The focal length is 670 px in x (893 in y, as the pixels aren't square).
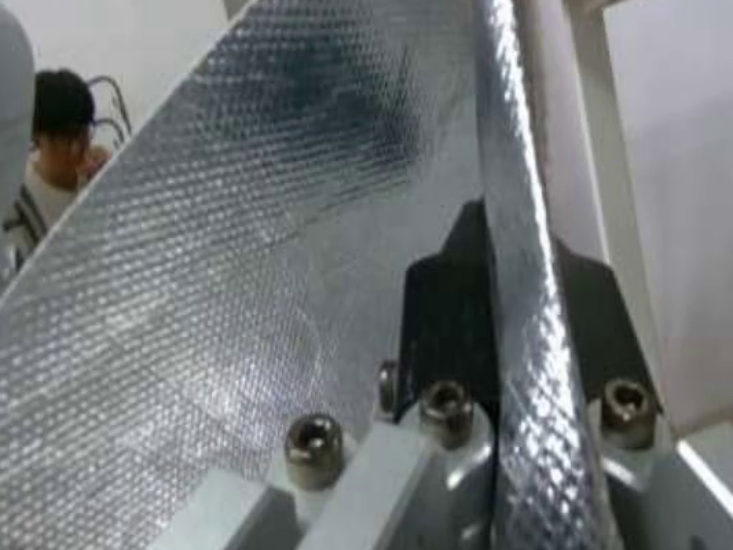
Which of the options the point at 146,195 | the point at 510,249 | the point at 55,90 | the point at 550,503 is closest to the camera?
the point at 550,503

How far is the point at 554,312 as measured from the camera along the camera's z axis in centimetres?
10.0

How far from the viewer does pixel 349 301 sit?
16.4 centimetres

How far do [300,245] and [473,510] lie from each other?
8.0cm

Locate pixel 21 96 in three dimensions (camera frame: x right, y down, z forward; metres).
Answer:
(-0.227, -0.089, 0.462)

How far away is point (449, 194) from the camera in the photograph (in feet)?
0.53

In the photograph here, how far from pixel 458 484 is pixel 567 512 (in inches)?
0.58

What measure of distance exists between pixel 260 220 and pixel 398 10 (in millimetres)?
48

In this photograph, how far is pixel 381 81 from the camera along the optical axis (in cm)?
15.4

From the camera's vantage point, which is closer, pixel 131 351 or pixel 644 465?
pixel 644 465

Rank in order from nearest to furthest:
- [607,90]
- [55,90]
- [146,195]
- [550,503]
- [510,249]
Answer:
1. [550,503]
2. [510,249]
3. [146,195]
4. [607,90]
5. [55,90]

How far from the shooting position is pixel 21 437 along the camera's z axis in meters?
0.14

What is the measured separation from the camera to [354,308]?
0.538 feet

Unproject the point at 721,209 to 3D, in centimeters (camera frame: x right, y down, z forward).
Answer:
(73.2, -9.9, 129.3)

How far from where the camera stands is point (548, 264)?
4.08 inches

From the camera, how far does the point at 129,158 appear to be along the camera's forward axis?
14.7cm

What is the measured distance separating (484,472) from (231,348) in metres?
0.08

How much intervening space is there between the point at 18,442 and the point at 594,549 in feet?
0.38

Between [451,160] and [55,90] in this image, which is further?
[55,90]

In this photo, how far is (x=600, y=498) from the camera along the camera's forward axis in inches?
3.42

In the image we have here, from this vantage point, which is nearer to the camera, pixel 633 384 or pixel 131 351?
pixel 633 384

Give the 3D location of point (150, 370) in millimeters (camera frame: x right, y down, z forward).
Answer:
(-47, 16, 153)

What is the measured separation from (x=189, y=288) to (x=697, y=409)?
141.4 cm
